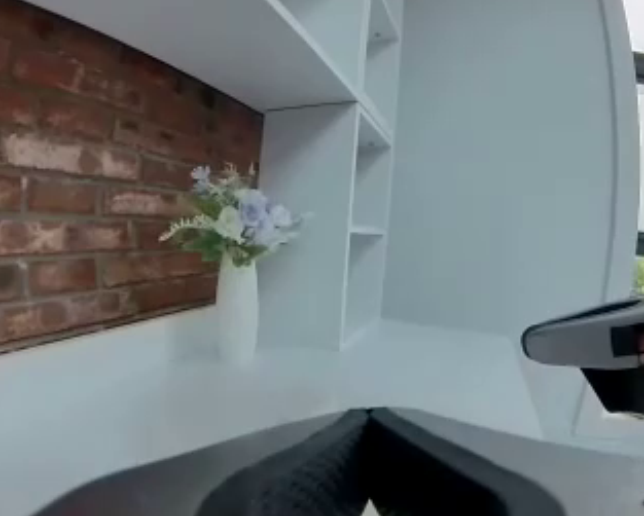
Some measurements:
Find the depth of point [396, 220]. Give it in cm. Estimated at 115.2cm.
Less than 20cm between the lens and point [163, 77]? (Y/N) N
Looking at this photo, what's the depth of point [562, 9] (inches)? Point [562, 9] sits about 32.0in away.
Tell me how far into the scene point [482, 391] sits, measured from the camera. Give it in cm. Approximately 46.0cm.
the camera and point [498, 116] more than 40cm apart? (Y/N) Y
